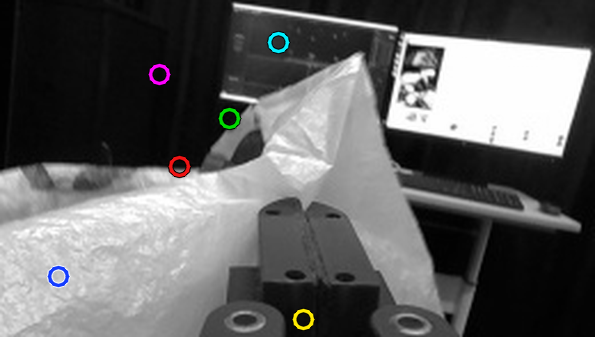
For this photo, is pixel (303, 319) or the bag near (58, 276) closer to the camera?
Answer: Pixel (303, 319).
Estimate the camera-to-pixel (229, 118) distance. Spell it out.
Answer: Two hundred fourteen centimetres.
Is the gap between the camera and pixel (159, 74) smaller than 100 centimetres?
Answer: No.
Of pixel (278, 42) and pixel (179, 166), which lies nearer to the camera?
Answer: Pixel (278, 42).
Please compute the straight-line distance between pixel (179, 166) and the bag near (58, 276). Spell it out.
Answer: Two hundred thirteen centimetres.
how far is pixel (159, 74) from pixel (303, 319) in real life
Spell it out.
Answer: Two hundred six centimetres.
